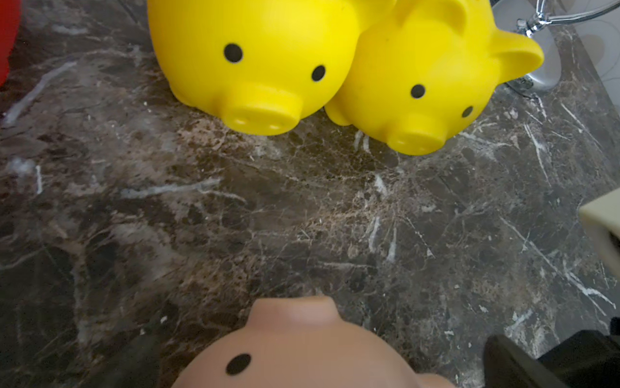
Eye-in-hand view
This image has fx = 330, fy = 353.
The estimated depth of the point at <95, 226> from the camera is 15.3 centimetres.
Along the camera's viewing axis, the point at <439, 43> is 15.5 centimetres out.
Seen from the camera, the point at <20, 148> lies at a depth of 14.7 centimetres.
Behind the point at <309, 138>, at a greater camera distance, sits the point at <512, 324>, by 3.9 centimetres.
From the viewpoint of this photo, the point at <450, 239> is 25.2 centimetres away.
